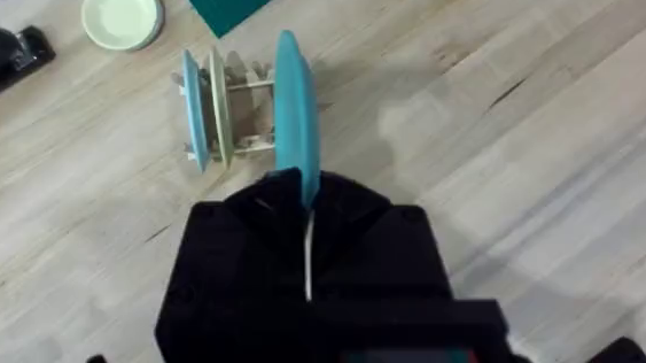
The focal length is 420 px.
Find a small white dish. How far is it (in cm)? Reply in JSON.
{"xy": [123, 13], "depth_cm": 44.9}
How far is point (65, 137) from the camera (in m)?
0.458
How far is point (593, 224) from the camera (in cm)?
45.0
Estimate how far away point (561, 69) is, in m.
0.457
